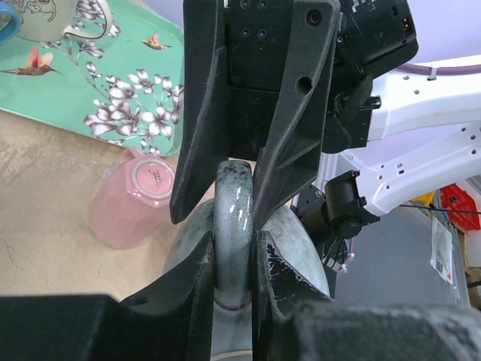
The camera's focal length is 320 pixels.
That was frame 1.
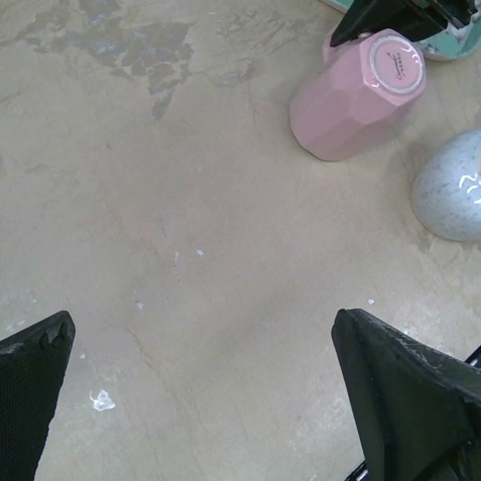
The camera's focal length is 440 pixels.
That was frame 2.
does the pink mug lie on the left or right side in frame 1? left
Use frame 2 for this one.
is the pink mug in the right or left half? right
